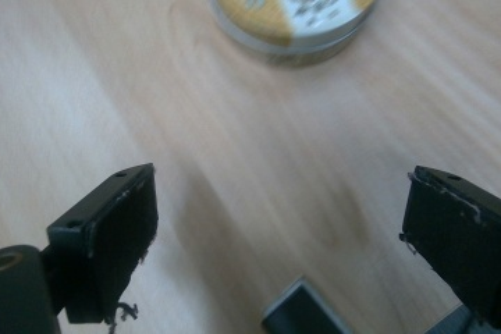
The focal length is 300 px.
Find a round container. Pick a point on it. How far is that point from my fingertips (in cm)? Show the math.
Where the fingertips would meet: pixel (273, 184), depth ≈ 11.2 cm
Round container: pixel (292, 24), depth ≈ 10.8 cm
Forward = object depth - fingertip depth = 10.8 - 11.2 = -0.4 cm
Right of the fingertips ≈ 0.7 cm
Down from the fingertips ≈ -5.8 cm
Total distance = √(forward² + right² + down²) = √((-0.4)² + 0.7² + (-5.8)²) = 5.9 cm
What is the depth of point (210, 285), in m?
0.113
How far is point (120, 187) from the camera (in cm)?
7.7
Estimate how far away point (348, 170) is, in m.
0.121
